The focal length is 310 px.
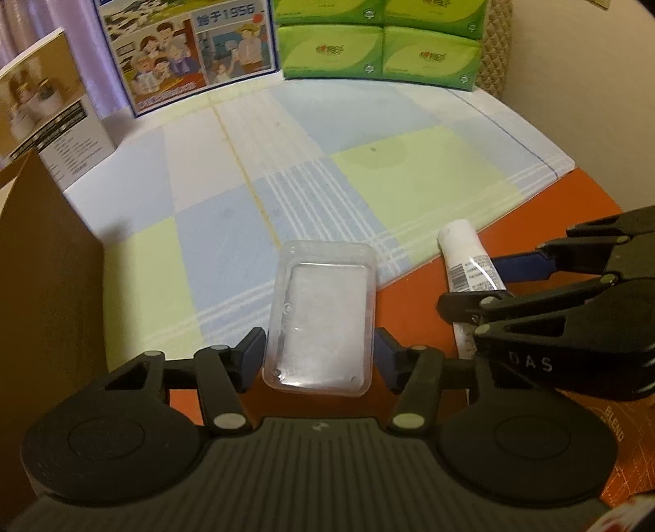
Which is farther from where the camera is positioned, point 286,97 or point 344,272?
point 286,97

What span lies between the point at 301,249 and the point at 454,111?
0.881 ft

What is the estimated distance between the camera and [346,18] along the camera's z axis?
28.1 centimetres

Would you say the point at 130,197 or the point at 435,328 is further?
the point at 130,197

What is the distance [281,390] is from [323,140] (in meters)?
0.228

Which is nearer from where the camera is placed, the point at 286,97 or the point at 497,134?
the point at 497,134

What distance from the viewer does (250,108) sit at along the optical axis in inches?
12.91

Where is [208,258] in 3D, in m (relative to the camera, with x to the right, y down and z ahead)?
(-0.083, -0.001, 0.215)

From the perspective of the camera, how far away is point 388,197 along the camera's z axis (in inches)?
9.47

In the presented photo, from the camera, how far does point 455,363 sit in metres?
0.092

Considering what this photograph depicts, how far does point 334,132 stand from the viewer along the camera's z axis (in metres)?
0.291

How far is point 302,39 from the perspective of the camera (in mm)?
311

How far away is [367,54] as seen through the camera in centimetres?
32.2

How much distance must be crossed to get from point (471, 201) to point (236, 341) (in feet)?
0.708

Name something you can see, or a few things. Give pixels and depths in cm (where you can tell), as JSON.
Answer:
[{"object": "clear plastic box", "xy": [321, 315]}, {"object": "brown cardboard box", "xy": [41, 287]}, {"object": "illustrated carton", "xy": [184, 53], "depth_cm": 30.8}, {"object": "tube", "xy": [466, 262], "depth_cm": 17.7}, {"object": "checked cloth", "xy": [368, 184], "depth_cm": 24.9}, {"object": "white product box", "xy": [45, 111]}]

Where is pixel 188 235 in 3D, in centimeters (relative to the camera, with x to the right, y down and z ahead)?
(-10.5, -1.9, 22.7)

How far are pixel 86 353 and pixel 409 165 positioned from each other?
0.297 meters

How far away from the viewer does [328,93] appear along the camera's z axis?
340mm
